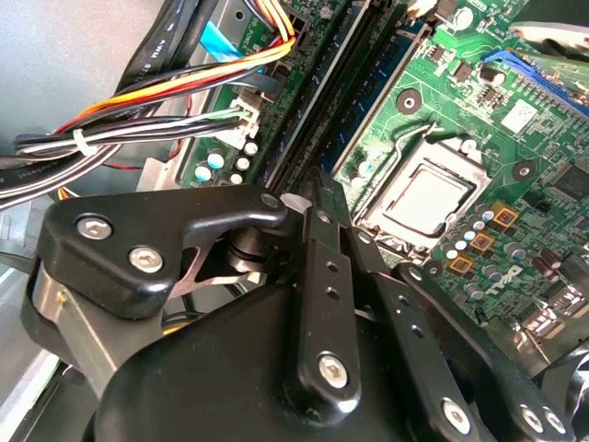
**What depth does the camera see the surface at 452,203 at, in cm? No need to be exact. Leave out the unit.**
19

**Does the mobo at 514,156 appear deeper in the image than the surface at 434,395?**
yes

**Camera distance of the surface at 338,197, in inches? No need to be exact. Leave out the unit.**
6

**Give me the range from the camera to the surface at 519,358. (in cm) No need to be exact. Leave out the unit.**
22

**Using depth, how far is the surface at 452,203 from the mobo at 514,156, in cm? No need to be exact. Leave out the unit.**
4

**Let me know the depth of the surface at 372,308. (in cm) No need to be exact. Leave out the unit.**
10

